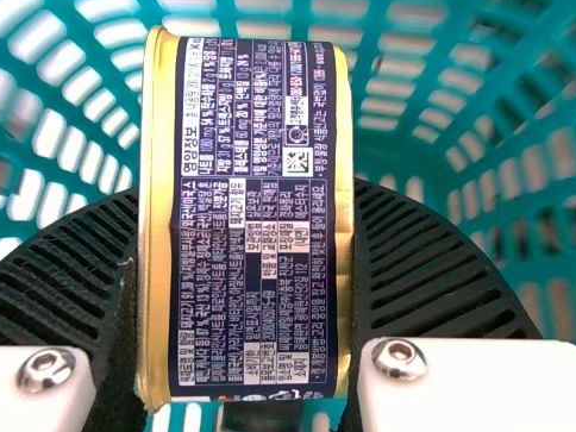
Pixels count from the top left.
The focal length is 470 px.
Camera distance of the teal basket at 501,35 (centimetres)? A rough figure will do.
20 centimetres
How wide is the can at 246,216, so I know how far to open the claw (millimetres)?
48 millimetres
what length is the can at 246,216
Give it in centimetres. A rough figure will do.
8 centimetres
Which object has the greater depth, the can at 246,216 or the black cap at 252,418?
the black cap
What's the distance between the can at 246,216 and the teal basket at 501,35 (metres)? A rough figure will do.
0.16 metres
